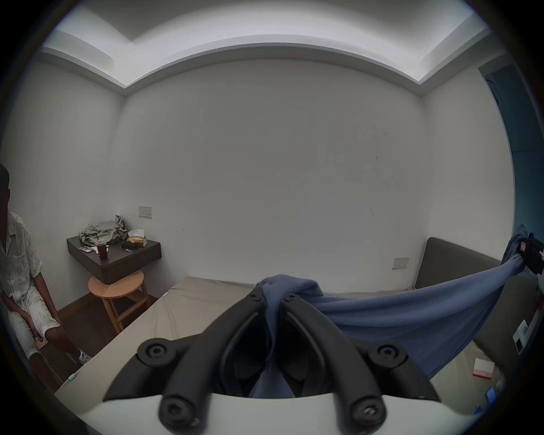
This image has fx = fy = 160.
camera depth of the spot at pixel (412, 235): 0.986 m.
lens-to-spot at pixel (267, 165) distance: 1.014 m.
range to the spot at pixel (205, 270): 1.143 m.
